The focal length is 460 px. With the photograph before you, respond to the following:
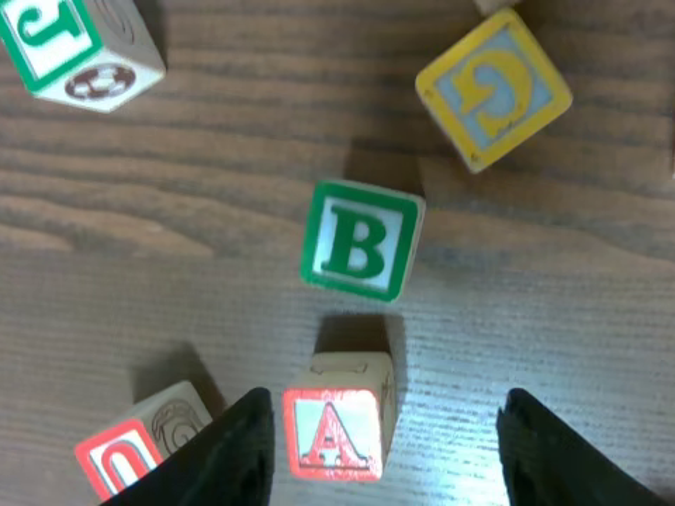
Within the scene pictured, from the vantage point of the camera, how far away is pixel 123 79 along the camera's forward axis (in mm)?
159

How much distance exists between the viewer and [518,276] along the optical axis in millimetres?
147

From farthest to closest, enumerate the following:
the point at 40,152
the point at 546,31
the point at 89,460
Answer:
the point at 40,152 > the point at 89,460 > the point at 546,31

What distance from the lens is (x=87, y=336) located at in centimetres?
19.4

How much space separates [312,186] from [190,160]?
0.047 m

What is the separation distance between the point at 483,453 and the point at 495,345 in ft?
0.135

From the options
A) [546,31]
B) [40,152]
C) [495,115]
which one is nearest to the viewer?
[495,115]

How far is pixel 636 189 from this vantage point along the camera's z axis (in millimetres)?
134

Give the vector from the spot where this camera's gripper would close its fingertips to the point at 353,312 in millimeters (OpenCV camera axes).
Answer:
(-3, -12, 69)

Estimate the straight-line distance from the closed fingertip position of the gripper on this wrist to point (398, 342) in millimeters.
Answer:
68

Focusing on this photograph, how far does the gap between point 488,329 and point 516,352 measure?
0.040ft

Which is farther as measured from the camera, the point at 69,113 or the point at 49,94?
the point at 69,113

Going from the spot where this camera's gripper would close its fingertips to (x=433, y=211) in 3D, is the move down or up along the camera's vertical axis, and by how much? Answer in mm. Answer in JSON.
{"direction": "up", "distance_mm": 48}

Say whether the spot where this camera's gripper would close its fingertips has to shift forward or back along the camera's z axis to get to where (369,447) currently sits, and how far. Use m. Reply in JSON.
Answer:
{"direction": "forward", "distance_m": 0.042}

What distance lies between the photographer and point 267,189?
166 mm

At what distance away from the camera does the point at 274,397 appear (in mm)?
177

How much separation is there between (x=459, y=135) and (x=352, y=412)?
0.280 feet

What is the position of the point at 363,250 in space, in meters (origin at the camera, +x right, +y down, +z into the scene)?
(0.008, -0.001, 0.128)

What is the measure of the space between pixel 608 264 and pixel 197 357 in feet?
0.500

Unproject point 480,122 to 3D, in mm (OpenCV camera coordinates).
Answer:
(37, -34, 115)

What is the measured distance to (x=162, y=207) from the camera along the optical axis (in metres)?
0.177

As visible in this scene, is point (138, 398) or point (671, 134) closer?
point (671, 134)

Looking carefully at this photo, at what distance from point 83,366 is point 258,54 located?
0.143 metres

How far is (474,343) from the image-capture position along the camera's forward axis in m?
0.154

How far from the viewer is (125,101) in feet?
0.574

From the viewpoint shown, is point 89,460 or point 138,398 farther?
point 138,398

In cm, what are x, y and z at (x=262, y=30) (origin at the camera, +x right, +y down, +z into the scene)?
(-2.5, -7.6, 15.8)
